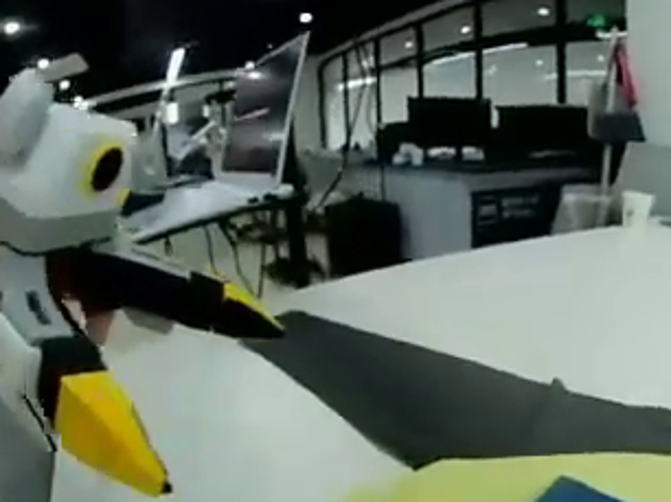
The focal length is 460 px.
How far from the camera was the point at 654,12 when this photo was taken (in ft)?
6.371

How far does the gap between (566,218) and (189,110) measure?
18.935 ft

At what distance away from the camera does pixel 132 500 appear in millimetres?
271

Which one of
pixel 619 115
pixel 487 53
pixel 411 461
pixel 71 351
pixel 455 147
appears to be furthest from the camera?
pixel 487 53

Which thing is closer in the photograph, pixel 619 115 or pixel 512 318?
pixel 512 318

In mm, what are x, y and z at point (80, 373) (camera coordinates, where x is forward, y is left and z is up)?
(138, 89, -34)

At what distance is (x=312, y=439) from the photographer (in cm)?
31.6

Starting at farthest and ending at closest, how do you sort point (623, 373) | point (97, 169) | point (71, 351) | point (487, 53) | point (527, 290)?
point (487, 53), point (527, 290), point (623, 373), point (97, 169), point (71, 351)

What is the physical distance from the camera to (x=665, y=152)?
1.879 m

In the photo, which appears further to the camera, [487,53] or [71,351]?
[487,53]

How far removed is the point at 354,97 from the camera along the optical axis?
650.3 centimetres

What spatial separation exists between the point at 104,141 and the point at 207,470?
0.228 metres

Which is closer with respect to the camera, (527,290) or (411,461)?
(411,461)

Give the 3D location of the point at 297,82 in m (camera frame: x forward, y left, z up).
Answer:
(0.665, 0.066, 0.254)

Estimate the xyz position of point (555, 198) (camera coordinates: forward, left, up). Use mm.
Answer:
(2366, -1184, 337)

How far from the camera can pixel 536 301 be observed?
0.517 metres

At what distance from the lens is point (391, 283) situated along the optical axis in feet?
2.051

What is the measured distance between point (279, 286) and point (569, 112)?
2378 mm

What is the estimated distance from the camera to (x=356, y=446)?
0.301 m

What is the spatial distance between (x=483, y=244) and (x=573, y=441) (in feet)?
6.909

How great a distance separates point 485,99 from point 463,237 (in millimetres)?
1199

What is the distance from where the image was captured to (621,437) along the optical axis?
0.252 meters

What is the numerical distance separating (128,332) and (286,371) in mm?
298
